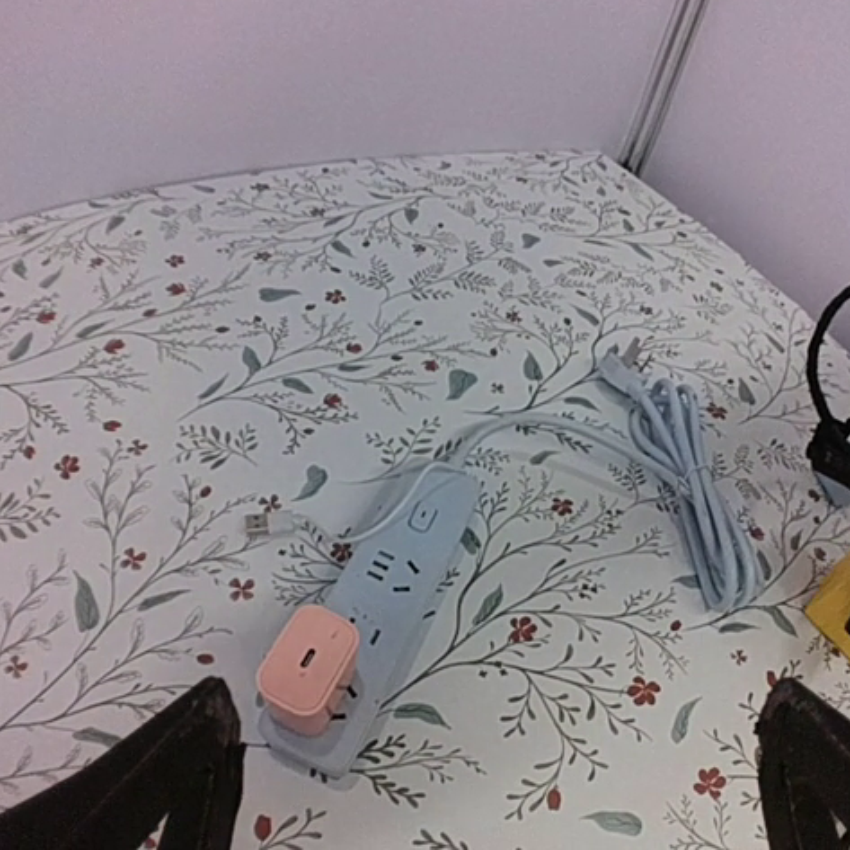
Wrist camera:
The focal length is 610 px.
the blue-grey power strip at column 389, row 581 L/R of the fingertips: Left.
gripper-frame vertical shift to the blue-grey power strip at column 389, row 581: 0.104 m down.
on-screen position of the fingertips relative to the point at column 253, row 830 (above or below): Above.
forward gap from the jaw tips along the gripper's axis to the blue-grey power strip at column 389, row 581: 0.158 m.
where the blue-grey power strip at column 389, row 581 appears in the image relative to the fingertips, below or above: Above.
